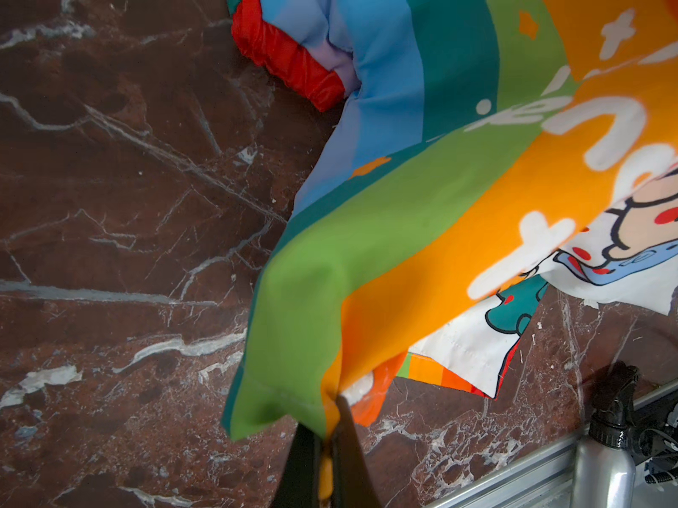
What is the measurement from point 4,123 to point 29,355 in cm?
12.8

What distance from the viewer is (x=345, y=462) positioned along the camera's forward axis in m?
0.067

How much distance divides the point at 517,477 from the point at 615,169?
1.282 feet

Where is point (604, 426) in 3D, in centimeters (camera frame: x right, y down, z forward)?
(29.6, 18.1, 34.1)

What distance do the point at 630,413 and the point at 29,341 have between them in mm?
587

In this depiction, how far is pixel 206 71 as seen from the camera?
0.564 ft

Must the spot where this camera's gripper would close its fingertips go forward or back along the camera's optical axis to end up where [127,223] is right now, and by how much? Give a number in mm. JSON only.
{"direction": "forward", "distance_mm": 77}

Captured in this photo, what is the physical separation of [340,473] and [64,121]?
0.215 metres

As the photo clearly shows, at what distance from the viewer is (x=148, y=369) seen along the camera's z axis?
0.620 feet

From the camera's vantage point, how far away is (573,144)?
86mm

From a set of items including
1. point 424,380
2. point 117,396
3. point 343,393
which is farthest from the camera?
point 424,380

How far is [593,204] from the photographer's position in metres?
0.085

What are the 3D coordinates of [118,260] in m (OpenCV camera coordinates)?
(-0.141, 0.004, 0.172)

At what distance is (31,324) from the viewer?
0.162 m

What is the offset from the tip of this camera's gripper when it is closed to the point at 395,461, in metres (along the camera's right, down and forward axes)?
(0.060, 0.135, 0.184)

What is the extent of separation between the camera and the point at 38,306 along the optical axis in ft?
0.531

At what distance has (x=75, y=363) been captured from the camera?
173 millimetres

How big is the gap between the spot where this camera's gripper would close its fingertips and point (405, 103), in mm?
162

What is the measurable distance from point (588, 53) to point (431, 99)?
0.251ft

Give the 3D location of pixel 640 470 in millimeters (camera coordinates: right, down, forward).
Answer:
(416, 281, 426)

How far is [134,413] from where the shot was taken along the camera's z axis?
19.1 centimetres

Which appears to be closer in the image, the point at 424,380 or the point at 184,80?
the point at 184,80

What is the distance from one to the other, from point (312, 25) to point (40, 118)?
0.531 feet

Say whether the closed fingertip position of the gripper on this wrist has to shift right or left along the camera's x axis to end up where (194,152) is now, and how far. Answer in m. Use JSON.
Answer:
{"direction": "left", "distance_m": 0.086}

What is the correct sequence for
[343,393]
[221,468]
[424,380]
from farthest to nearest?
[424,380] → [221,468] → [343,393]

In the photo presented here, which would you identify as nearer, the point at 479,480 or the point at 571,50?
the point at 571,50
